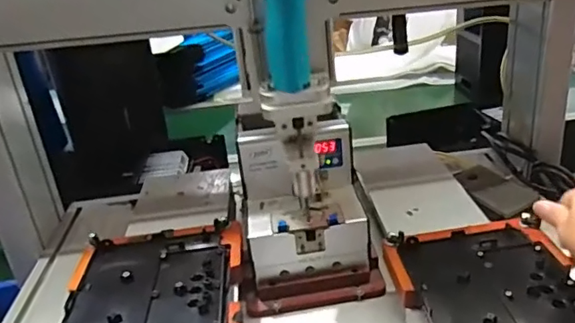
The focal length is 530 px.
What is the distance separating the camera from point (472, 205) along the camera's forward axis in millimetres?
620

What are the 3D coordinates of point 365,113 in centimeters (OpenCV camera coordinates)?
(31.8, -19.1, 207.8)

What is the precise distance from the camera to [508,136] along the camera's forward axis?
757 mm

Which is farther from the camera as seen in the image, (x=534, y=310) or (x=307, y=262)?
(x=307, y=262)

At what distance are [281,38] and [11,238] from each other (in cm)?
44.5

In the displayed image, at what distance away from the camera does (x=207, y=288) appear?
0.49 meters

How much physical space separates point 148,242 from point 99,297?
0.09 m

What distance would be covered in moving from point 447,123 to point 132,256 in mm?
691

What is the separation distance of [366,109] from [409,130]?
1.05m

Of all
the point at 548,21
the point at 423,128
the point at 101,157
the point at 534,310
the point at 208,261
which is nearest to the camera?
the point at 534,310

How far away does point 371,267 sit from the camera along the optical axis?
566 millimetres

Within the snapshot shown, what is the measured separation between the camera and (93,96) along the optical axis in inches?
50.06

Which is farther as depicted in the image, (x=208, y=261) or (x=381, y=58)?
(x=381, y=58)

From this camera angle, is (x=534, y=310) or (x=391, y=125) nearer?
(x=534, y=310)

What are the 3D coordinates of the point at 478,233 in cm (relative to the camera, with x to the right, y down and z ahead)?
(19.3, 7.2, 51.2)

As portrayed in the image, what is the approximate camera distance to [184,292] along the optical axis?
0.49 meters

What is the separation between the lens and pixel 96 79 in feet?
4.10

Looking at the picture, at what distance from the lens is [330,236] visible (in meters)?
0.54

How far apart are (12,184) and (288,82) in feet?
1.30

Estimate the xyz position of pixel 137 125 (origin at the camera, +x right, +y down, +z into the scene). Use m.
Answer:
(-0.369, -0.089, 1.379)

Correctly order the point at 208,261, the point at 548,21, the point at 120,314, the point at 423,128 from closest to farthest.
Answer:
1. the point at 120,314
2. the point at 208,261
3. the point at 548,21
4. the point at 423,128

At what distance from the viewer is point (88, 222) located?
0.76m

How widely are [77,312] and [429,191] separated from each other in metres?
0.41
